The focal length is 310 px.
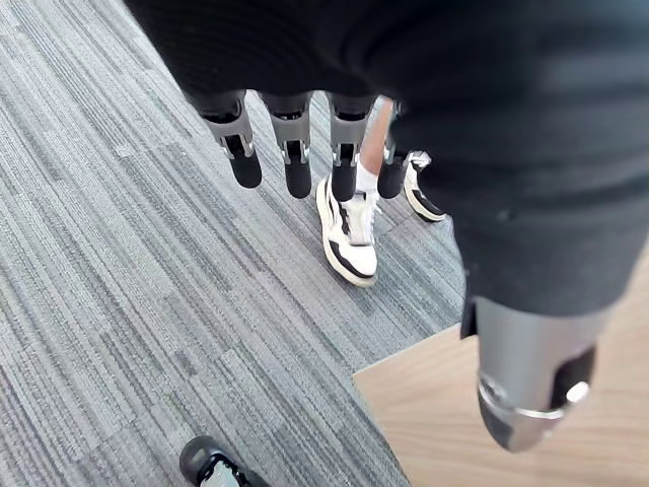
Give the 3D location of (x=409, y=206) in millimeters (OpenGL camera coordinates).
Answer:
(221, 134, -899)

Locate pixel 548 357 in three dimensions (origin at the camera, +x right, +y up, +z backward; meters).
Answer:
(0.043, -0.021, -0.062)

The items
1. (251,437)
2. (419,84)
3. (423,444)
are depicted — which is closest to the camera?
(419,84)

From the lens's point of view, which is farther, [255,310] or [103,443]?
[255,310]

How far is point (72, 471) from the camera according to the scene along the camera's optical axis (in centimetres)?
40.7

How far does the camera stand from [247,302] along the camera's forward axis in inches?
23.69

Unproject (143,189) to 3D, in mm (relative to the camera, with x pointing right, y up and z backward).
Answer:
(-395, 132, -645)

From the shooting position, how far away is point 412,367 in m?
0.382

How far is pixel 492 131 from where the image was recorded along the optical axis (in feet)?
0.144

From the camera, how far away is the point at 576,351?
0.061 meters

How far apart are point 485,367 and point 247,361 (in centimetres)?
54.0

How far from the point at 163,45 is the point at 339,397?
600 mm

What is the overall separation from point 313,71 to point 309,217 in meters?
0.694

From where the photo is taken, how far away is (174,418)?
0.476m

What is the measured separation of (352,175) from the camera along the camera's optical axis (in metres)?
0.173

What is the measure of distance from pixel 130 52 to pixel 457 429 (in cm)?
111.1

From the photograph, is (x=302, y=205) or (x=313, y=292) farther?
(x=302, y=205)

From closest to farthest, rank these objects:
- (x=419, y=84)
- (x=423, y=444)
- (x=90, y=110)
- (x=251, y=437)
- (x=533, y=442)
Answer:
1. (x=419, y=84)
2. (x=533, y=442)
3. (x=423, y=444)
4. (x=251, y=437)
5. (x=90, y=110)

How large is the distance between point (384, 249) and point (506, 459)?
0.527 metres

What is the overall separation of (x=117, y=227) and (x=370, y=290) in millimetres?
529

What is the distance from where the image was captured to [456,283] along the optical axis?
813mm

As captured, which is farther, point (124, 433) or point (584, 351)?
point (124, 433)

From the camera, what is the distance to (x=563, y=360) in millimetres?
62
